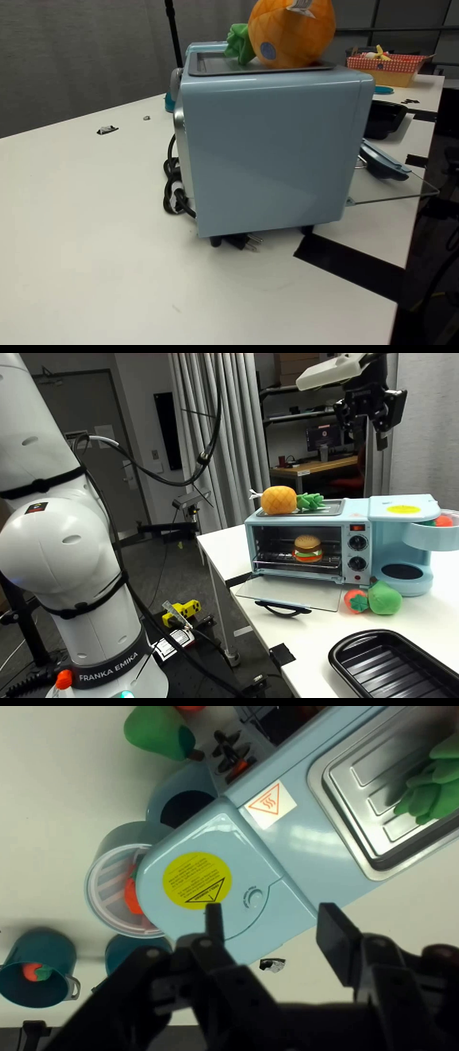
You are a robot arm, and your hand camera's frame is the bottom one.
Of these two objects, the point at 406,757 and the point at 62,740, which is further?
the point at 62,740

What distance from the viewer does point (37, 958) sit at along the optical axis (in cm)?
54.5

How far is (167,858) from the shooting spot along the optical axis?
314 millimetres

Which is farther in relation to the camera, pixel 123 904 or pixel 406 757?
pixel 123 904

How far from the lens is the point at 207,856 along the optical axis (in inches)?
12.47

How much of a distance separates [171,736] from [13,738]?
0.203m

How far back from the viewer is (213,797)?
452 millimetres

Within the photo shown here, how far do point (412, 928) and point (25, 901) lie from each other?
67.7 centimetres

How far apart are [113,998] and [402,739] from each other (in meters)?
0.302

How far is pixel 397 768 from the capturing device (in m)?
0.310

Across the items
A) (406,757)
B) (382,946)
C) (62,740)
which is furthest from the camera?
(62,740)

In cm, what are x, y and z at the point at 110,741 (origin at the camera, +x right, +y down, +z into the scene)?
(-15.1, -17.3, 43.7)

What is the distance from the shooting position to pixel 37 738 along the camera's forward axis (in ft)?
1.391

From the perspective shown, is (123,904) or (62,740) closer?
(123,904)

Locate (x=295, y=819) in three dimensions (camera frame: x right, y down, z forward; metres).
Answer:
(0.057, -0.051, 0.314)

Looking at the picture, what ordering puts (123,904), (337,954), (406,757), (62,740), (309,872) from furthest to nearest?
1. (62,740)
2. (123,904)
3. (309,872)
4. (406,757)
5. (337,954)

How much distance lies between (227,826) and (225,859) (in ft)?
0.105

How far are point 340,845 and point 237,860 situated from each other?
9.6 centimetres

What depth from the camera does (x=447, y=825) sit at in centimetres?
34.7

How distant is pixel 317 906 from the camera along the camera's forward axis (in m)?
0.379

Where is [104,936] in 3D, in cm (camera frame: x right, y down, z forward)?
(-22.4, 10.4, 61.8)

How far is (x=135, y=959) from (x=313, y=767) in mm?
233

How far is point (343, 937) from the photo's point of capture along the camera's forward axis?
0.142m
